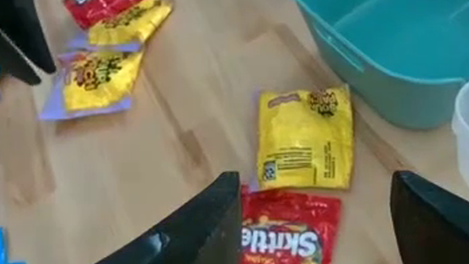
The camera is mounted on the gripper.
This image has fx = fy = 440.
[request] The yellow candy seen at column 100, row 76 vs. the red candy packet seen at column 291, row 219: which is farther from the gripper fingertips?
A. the yellow candy
B. the red candy packet
[reply] A. the yellow candy
[request] Is the yellow packet seen at column 305, row 155 within 37 cm of the gripper fingertips along a straight line?
A. Yes
B. No
[reply] A. Yes
